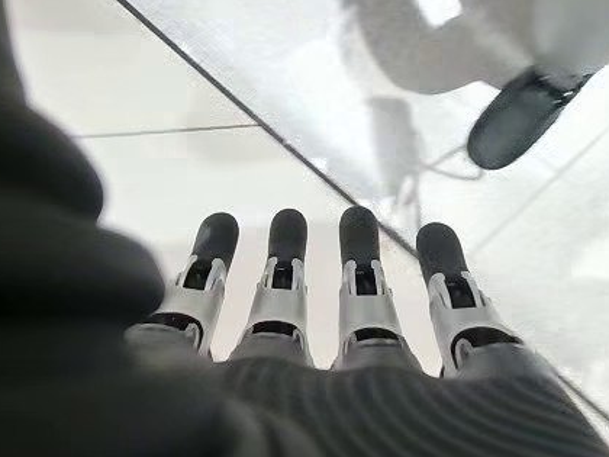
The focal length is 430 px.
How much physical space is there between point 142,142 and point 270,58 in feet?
0.94

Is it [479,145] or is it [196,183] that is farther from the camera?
[479,145]

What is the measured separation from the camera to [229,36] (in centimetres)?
57.7

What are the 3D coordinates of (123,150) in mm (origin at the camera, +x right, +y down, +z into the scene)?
(-134, -58, 318)

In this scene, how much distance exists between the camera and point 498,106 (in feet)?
1.64

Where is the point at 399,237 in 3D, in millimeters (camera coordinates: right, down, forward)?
(123, 12, 564)

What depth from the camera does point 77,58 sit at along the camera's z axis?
37.1cm

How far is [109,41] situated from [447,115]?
385 mm

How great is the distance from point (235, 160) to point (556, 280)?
42.3 centimetres

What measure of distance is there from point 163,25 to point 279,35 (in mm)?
174

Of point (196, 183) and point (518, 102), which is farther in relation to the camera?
point (518, 102)

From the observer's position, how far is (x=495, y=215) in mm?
539

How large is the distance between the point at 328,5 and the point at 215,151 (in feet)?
0.87

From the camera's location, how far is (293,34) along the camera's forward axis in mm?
552

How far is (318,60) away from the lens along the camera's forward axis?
0.55 metres

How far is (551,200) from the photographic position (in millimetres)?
523

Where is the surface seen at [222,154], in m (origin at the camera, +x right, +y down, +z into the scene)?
(-0.077, -0.070, 0.407)

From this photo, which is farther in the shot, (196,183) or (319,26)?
(319,26)

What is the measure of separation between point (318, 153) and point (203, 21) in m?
0.24

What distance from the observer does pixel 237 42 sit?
576 mm

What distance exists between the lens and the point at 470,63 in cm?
50.8
